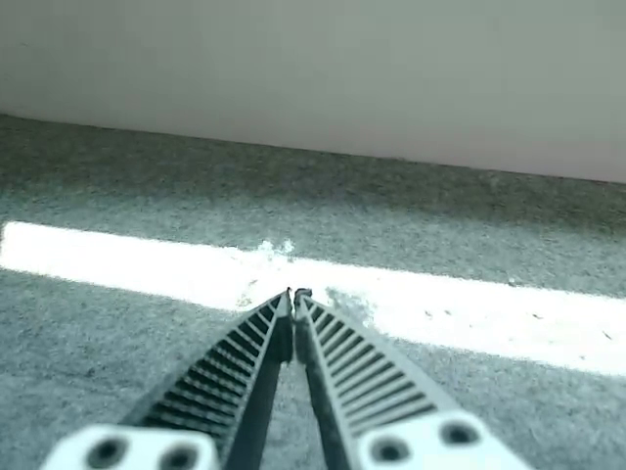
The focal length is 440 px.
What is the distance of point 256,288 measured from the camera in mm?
296

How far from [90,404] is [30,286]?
0.11 m

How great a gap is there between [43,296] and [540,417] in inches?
11.78

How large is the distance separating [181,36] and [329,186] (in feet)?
0.65

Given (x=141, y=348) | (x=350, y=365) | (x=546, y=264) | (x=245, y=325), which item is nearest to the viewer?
(x=350, y=365)

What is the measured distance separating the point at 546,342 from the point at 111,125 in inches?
17.99

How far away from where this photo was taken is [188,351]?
25.2cm

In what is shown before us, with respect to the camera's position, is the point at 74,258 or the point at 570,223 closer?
the point at 74,258

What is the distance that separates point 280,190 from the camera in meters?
0.40

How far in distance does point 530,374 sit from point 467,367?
36mm

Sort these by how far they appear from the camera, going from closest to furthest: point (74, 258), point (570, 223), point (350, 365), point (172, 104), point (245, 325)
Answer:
point (350, 365) → point (245, 325) → point (74, 258) → point (570, 223) → point (172, 104)

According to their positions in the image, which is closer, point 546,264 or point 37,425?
point 37,425

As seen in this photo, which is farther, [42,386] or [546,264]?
[546,264]

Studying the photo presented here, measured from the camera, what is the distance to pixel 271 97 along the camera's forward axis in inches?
17.32

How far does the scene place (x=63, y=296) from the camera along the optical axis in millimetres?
281

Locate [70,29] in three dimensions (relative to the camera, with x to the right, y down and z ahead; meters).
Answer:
(-0.233, -0.197, 0.425)

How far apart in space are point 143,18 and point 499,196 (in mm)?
370

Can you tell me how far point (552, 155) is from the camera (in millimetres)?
440

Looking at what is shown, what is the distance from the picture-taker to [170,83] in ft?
1.46

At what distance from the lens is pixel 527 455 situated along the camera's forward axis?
0.709 ft

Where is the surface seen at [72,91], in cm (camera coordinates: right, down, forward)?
(-25.1, -15.0, 46.3)

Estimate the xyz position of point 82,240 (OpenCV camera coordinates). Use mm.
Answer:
(-170, 4, 326)

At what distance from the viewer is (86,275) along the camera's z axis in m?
0.30
